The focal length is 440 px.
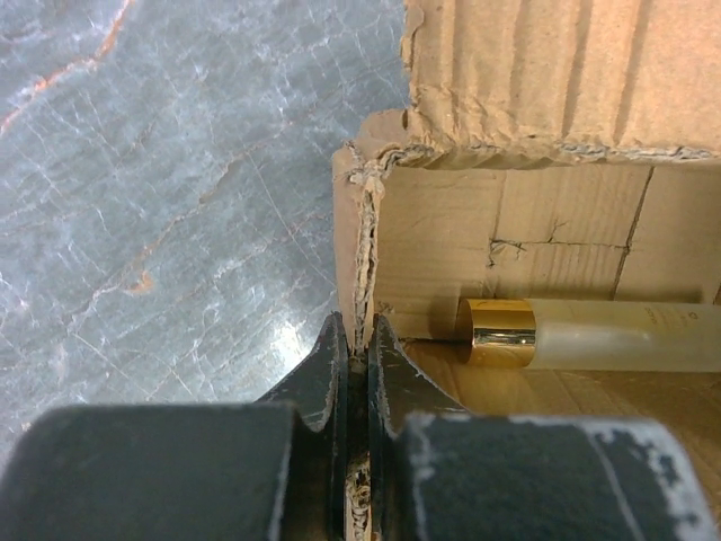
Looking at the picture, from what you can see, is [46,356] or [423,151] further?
[46,356]

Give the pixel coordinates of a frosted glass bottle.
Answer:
[608, 336]

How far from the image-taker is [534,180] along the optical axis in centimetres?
26.4

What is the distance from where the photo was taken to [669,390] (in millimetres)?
254

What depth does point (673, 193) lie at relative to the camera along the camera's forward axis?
273 millimetres

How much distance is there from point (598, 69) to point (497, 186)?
16.9 centimetres

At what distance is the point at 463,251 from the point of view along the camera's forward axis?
27.6 centimetres

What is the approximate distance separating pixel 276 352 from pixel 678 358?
0.831 ft

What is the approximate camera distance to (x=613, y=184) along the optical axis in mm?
268

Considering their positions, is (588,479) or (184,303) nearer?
(588,479)

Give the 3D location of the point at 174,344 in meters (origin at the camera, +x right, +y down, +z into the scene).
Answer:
(-0.132, 0.050, 0.300)

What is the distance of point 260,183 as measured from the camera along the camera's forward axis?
300 millimetres

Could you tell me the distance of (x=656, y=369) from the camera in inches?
10.49

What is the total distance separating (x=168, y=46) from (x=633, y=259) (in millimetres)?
341

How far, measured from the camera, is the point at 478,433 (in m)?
0.04

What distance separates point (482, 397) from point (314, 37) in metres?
0.26

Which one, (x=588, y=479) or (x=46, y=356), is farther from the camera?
(x=46, y=356)

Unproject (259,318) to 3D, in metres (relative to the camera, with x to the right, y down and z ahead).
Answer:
(-0.074, 0.032, 0.302)
